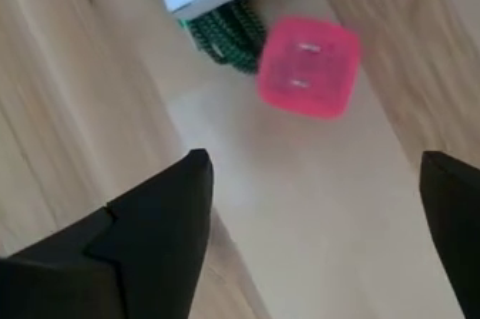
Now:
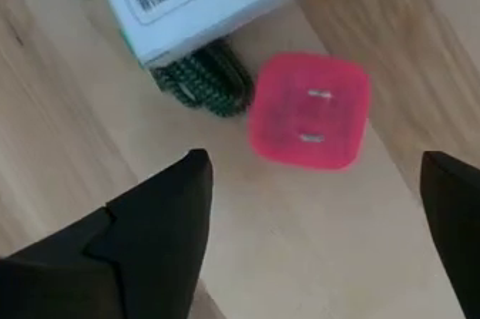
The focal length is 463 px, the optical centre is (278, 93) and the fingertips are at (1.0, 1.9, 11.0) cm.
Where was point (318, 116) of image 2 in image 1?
[315, 70]
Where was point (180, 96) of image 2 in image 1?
[209, 51]
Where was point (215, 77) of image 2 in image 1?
[239, 37]
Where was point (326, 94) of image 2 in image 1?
[316, 48]
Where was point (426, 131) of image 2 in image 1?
[424, 100]
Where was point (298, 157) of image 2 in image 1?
[300, 106]
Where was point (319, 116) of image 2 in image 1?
[317, 70]
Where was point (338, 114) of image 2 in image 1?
[333, 69]
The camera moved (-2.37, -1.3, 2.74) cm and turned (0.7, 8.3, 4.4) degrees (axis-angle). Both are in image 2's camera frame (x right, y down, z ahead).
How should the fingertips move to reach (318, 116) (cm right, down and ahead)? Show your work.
Same point in image 1: (315, 70)
Lens distortion: small
With the camera's turn undone = (315, 70) rotated by (-0.7, -8.3, -4.4) degrees = (246, 75)
Parallax in x = 246 − 318 = -72 px
Pixels from centre = 246 − 278 = -32 px
Depth = (focal length × move right − pixels from centre × move ahead) / parallax = (463 × (-2.37) − (-32) × 2.74) / (-72) = (-1097.31 − (-87.68)) / (-72) = -1009.63 / (-72) = 14.0 cm
Right of the camera = (x − centre x) × depth / focal length = (318 − 278) × 14.0 / 463 = 1.2 cm
Down from the camera = (y − centre y) × depth / focal length = (116 − 93) × 14.0 / 463 = 0.7 cm
From the fingertips = (right, down, depth) − fingertips = (1.2, 0.7, 14.0) − (1.0, 1.9, 11.0) = (0.2, -1.2, 3.0) cm
Is that point where the fingertips would close? no
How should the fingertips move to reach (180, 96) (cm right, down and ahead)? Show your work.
Same point in image 1: (209, 51)
Lens distortion: small
With the camera's turn undone = (209, 51) rotated by (-0.7, -8.3, -4.4) degrees = (136, 64)
Parallax in x = 136 − 180 = -44 px
Pixels from centre = 136 − 278 = -142 px
Depth = (focal length × move right − pixels from centre × move ahead) / parallax = (463 × (-2.37) − (-142) × 2.74) / (-44) = (-1097.31 − (-389.08)) / (-44) = -708.23 / (-44) = 16.1 cm
Right of the camera = (x − centre x) × depth / focal length = (180 − 278) × 16.1 / 463 = -3.4 cm
Down from the camera = (y − centre y) × depth / focal length = (96 − 93) × 16.1 / 463 = 0.1 cm
From the fingertips = (right, down, depth) − fingertips = (-3.4, 0.1, 16.1) − (1.0, 1.9, 11.0) = (-4.4, -1.8, 5.1) cm
Is that point where the fingertips would close? no
